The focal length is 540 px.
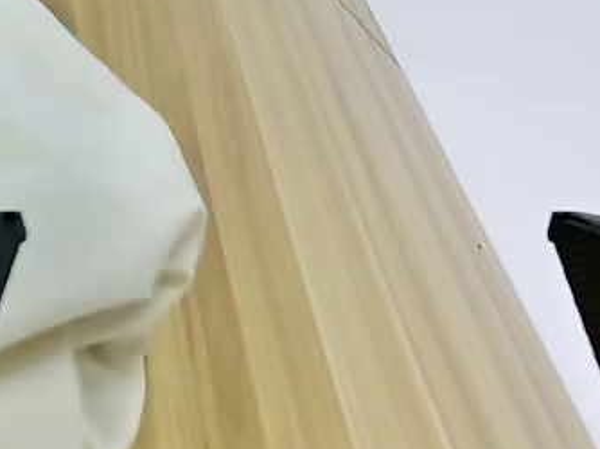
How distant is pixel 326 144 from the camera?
449 millimetres

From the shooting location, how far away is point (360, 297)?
380mm

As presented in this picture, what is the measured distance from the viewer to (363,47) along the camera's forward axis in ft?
2.159

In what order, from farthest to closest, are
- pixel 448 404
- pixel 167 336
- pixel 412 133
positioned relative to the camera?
pixel 412 133
pixel 448 404
pixel 167 336

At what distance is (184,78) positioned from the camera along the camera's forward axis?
331 mm

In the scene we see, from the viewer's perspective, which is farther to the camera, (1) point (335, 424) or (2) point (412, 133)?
(2) point (412, 133)

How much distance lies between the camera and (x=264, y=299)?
0.294 metres

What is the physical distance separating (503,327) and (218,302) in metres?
0.375

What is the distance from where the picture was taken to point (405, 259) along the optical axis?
1.521 feet

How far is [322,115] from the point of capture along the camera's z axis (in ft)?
1.534

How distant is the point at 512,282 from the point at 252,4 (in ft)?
1.353

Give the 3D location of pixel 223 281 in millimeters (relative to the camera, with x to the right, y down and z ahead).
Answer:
(-39, 28, 274)

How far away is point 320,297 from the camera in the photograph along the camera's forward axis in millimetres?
341

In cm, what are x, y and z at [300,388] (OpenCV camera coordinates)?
(0.0, 8.3, 28.5)

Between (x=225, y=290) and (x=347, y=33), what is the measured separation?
463 mm

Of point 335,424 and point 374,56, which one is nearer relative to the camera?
point 335,424

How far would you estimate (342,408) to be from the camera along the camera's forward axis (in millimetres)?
307

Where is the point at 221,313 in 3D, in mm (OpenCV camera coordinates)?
(-38, 43, 263)

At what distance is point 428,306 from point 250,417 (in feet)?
0.796

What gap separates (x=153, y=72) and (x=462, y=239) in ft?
1.292

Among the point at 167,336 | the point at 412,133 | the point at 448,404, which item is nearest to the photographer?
the point at 167,336

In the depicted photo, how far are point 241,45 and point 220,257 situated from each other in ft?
0.668
